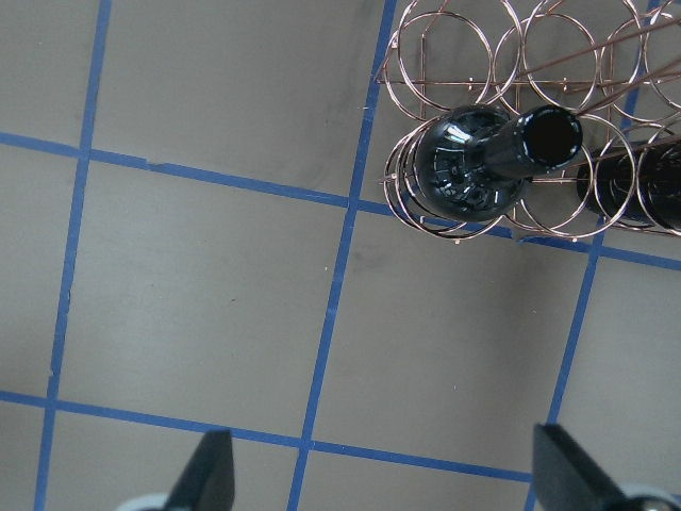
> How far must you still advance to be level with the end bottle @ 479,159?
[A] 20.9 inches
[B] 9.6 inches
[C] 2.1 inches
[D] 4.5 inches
[D]
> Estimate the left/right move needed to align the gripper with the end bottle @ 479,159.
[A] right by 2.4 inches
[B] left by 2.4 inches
[A]
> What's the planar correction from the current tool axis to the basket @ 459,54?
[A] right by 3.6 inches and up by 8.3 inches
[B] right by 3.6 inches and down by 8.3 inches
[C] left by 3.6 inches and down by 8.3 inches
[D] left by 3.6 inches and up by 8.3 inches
[A]
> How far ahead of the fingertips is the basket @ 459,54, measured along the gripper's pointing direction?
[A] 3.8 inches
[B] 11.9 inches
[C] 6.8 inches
[B]
